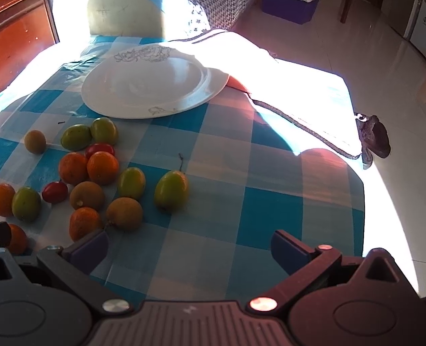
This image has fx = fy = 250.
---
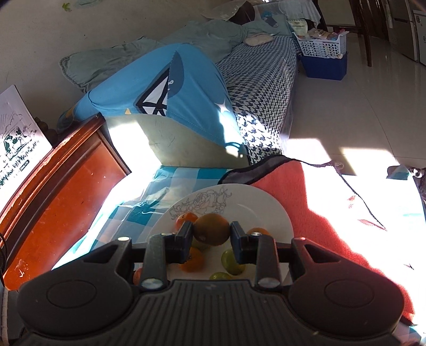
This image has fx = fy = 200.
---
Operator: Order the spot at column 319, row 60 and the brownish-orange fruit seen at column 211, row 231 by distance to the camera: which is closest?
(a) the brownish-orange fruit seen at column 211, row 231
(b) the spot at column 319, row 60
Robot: a
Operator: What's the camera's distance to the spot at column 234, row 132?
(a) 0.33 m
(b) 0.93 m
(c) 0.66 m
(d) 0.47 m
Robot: a
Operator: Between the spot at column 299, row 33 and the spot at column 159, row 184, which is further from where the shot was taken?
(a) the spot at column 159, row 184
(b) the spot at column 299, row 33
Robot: b
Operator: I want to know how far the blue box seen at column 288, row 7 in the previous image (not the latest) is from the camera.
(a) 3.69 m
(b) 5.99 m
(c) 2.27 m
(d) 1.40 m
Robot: d
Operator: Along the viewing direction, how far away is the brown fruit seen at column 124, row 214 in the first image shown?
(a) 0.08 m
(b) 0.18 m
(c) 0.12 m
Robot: b
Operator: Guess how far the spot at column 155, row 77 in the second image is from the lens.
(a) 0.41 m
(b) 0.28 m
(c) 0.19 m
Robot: b
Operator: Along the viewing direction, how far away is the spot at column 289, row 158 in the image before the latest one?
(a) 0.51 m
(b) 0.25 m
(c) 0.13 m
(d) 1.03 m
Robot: b
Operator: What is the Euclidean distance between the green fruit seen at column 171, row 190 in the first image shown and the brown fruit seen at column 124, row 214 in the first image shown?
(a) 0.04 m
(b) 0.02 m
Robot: a
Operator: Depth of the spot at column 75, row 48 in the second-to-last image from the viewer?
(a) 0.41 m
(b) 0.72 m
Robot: a
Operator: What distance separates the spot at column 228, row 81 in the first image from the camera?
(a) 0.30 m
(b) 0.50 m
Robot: a
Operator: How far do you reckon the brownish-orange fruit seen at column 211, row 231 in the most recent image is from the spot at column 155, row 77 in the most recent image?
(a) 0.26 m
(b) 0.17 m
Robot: a
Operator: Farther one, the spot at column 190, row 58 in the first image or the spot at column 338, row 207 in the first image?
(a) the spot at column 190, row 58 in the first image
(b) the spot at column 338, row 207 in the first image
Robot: a
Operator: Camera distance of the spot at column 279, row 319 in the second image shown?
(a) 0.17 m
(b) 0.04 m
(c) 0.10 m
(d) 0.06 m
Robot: b
